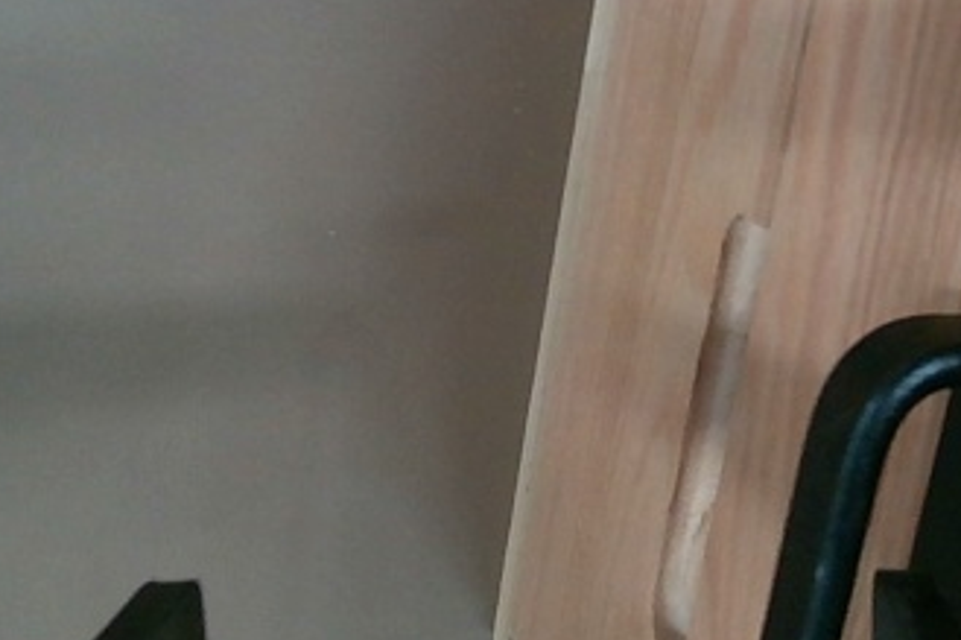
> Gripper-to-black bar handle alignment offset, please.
Needs 2.6 inches to the right and 0.6 inches down to point at the black bar handle.
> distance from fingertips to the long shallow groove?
5.2 inches.
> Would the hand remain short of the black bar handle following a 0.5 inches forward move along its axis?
Yes.
